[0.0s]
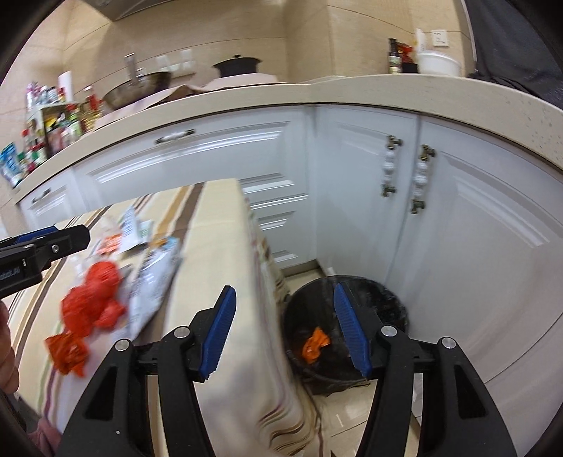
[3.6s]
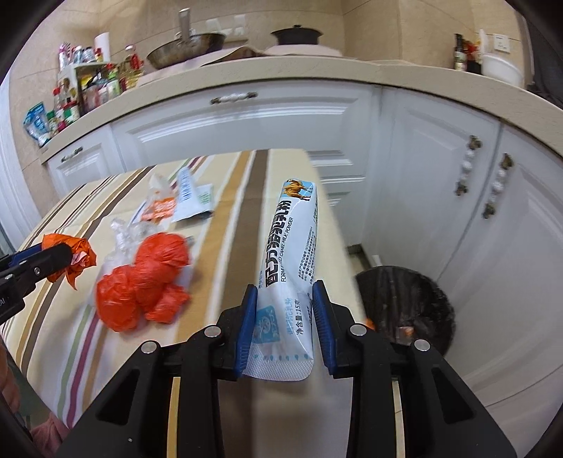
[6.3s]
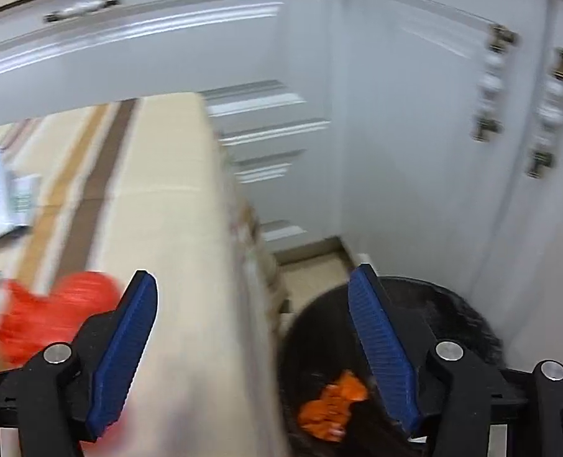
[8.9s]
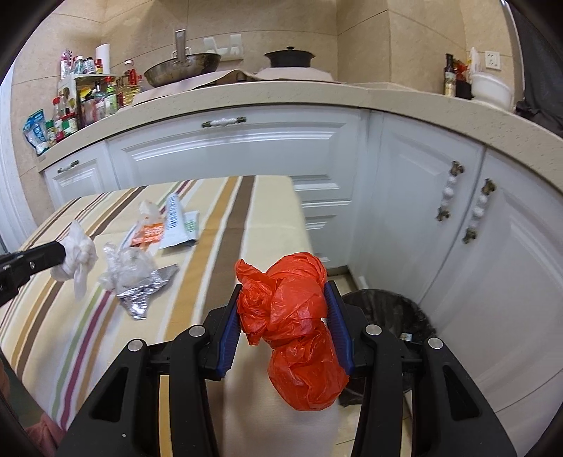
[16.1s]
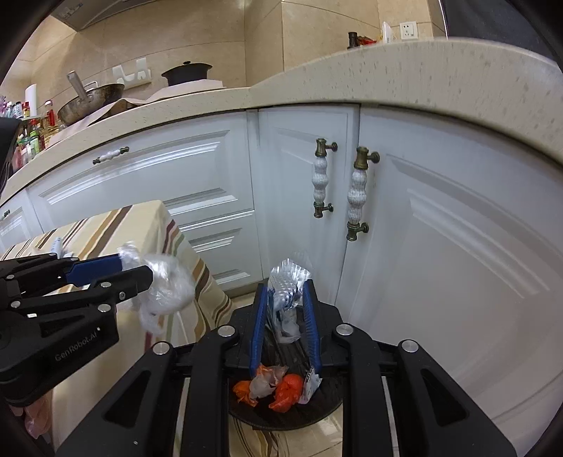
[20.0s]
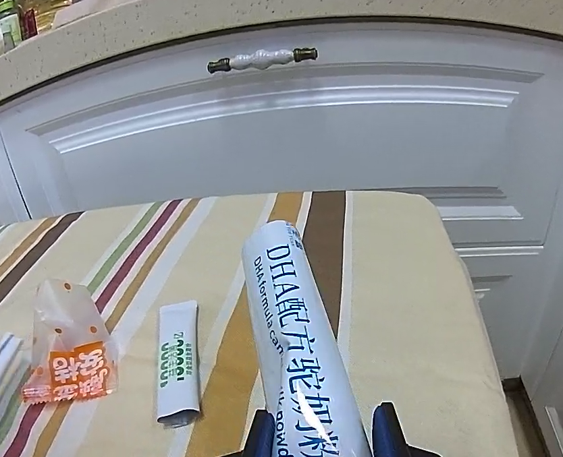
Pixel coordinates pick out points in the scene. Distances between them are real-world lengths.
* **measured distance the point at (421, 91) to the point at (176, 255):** 33.8 cm.
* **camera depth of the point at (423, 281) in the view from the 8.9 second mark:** 41.7 cm.
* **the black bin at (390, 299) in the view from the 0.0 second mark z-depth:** 43.2 cm.
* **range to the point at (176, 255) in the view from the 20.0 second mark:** 30.9 cm.
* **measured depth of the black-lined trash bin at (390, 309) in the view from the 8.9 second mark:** 45.9 cm.
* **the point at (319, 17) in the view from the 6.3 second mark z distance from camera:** 56.6 cm.
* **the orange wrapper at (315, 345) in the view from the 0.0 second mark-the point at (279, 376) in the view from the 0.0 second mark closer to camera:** The point at (279, 376) in the view from the 0.0 second mark.
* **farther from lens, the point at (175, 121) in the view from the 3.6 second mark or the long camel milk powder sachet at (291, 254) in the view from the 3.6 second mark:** The point at (175, 121) in the view from the 3.6 second mark.
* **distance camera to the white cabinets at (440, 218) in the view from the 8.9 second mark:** 32.4 cm.
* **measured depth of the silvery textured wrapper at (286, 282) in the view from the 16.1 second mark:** 13.5 cm.
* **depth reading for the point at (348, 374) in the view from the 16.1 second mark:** 5.7 cm.
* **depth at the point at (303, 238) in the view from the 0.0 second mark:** 85.3 cm.
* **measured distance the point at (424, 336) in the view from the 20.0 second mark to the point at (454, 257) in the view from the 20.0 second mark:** 8.4 cm.
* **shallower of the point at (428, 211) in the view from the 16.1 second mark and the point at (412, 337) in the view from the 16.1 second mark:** The point at (428, 211) in the view from the 16.1 second mark.
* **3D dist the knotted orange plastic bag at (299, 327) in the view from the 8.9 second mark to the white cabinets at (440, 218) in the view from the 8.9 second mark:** 37.4 cm.
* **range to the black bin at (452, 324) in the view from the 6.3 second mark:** 46.2 cm.
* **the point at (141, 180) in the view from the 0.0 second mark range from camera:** 53.4 cm.
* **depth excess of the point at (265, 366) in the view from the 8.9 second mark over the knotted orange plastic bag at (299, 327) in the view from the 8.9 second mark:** 5.4 cm.
